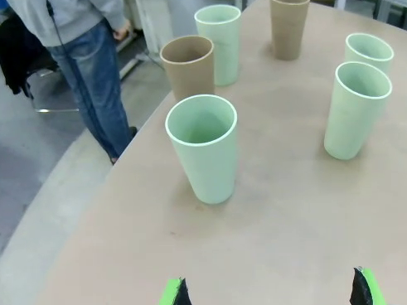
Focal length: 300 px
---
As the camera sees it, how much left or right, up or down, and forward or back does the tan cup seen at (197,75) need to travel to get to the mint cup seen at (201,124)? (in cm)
right: 1.3 / down: 9.1 / back: 4.0
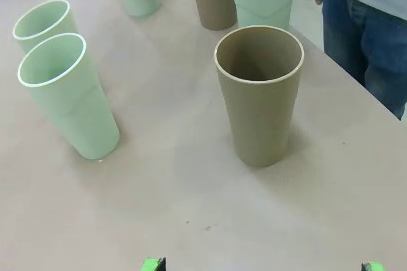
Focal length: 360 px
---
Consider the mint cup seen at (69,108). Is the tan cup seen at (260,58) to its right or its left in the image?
right
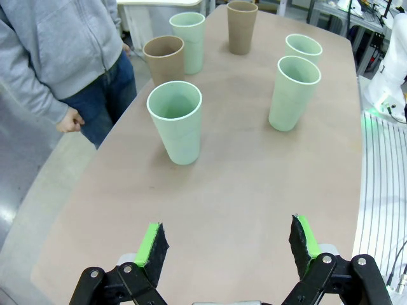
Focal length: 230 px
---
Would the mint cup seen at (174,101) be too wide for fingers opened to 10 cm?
No
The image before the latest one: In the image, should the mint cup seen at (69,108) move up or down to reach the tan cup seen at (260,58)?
up
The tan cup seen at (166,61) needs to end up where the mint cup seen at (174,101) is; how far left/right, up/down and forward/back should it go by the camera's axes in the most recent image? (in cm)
right: 2.3 / down: 9.2 / back: 2.6
